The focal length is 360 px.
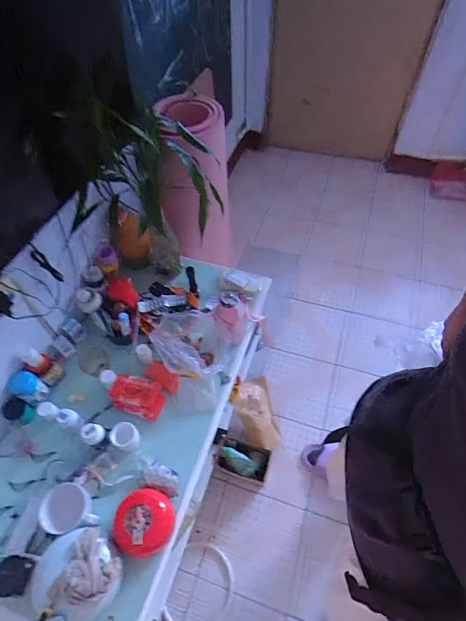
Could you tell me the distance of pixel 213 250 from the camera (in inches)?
63.73

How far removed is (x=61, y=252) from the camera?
0.993m

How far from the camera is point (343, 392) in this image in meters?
1.482

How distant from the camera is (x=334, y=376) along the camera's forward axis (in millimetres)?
1523

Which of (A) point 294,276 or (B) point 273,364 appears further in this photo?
(A) point 294,276

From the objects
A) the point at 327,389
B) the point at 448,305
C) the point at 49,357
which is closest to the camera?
the point at 49,357

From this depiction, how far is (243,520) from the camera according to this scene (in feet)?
3.988

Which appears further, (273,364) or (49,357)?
(273,364)

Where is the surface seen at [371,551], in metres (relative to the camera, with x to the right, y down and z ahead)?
(0.155, 0.271, 0.402)

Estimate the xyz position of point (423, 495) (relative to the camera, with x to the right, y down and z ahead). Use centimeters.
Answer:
(18.8, 18.2, 35.2)

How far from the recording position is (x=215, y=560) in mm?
1175

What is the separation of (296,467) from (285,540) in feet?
0.753

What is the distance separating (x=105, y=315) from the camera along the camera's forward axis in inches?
41.65

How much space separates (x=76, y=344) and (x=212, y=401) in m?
0.460

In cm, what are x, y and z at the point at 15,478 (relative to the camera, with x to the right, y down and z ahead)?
(-56.2, 43.5, 92.4)

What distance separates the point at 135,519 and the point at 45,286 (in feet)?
2.045

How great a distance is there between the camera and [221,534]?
3.911 ft

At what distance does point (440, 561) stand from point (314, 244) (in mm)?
1597

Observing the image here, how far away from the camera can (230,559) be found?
115.0cm

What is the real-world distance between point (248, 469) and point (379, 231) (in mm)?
1337

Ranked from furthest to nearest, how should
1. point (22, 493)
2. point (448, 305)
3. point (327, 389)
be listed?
point (448, 305) → point (327, 389) → point (22, 493)

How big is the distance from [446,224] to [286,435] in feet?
4.450

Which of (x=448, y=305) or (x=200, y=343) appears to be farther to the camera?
(x=448, y=305)
